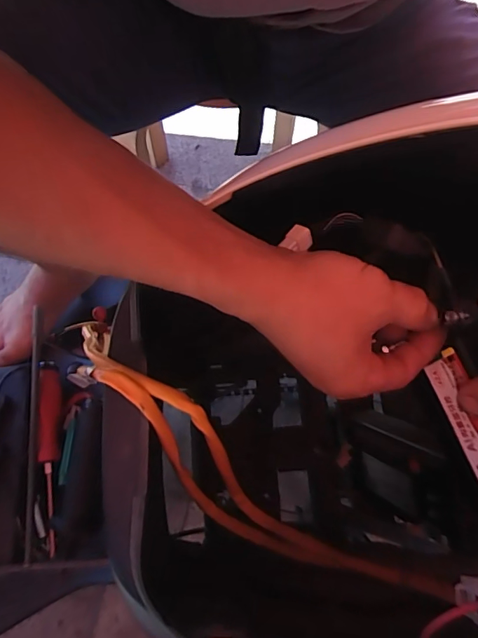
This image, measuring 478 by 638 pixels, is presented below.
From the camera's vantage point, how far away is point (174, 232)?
0.703ft

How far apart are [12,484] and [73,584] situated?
126 millimetres

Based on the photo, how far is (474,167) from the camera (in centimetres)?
32.1

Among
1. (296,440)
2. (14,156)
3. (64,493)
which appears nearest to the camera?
(14,156)

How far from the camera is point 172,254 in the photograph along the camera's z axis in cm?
21.5

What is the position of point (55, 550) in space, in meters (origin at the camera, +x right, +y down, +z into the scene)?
(-0.191, 0.240, 0.479)

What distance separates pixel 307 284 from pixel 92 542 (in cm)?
39.7

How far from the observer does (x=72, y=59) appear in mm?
311

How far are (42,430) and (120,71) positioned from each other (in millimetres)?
371

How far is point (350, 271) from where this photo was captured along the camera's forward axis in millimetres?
238

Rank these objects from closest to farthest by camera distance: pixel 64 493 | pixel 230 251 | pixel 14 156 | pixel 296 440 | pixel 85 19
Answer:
pixel 14 156 → pixel 230 251 → pixel 85 19 → pixel 64 493 → pixel 296 440

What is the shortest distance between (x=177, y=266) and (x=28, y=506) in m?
0.395

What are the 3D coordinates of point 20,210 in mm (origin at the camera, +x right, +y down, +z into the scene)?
(-90, -45, 190)

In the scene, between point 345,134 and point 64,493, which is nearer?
point 345,134

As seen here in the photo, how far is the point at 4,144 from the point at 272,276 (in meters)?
0.129

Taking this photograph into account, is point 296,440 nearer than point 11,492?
No

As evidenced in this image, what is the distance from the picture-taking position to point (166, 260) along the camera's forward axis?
214 millimetres

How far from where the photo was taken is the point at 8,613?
0.491m

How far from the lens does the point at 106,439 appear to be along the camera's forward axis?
292 millimetres

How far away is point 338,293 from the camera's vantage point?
0.235 metres

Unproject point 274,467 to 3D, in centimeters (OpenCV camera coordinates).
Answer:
(4.2, 17.7, 54.8)

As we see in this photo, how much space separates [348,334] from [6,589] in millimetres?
481

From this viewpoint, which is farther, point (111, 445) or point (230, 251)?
point (111, 445)
